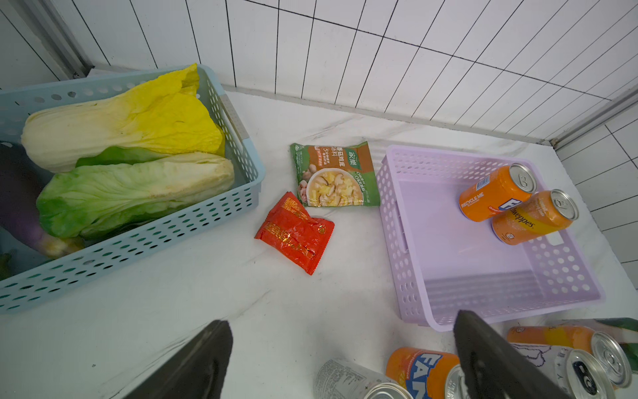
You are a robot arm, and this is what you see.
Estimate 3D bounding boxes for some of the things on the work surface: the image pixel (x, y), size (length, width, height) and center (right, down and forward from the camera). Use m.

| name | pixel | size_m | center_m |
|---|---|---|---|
| red snack packet | [288, 227] | [0.094, 0.074, 0.029] | [-0.032, 0.046, 0.334] |
| green snack packet | [326, 176] | [0.141, 0.116, 0.018] | [0.028, -0.040, 0.397] |

